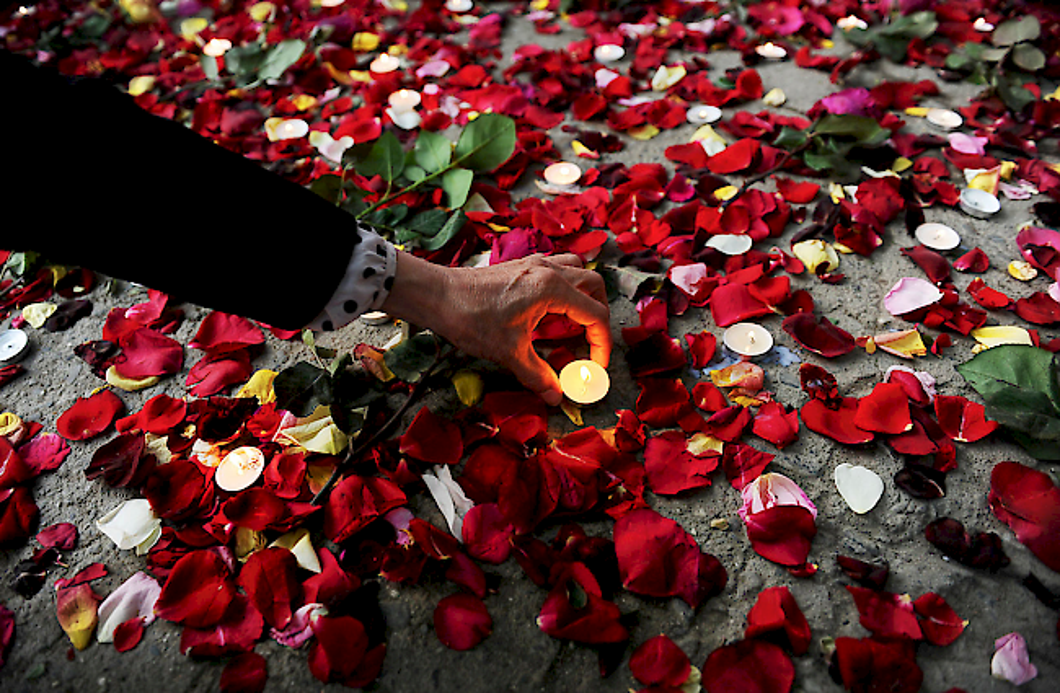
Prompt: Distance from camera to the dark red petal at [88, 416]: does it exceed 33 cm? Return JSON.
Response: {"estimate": true}

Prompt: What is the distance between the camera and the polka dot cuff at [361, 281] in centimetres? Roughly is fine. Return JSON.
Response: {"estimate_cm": 52}

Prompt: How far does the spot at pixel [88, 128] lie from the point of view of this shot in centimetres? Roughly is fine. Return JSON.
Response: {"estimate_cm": 44}

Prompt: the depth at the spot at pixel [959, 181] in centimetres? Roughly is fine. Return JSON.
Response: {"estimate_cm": 82}

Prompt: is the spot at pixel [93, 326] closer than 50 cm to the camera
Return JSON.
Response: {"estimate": false}

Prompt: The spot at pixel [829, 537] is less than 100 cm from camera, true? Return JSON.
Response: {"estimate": true}

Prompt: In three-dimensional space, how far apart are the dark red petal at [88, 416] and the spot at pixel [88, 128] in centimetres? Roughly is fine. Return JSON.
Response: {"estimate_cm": 30}

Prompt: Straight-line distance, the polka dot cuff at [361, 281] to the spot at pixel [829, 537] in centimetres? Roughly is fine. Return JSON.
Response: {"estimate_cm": 37}

